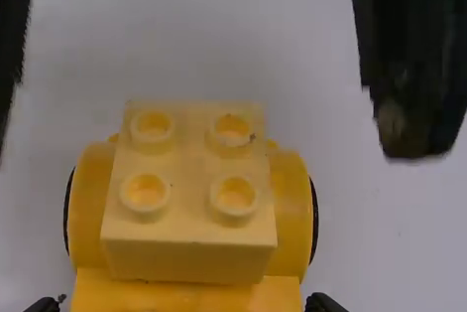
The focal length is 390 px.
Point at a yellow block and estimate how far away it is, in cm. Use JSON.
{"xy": [188, 218], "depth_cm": 7.4}
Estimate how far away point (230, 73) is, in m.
0.157
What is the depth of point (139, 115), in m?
0.085
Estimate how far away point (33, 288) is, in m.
0.106
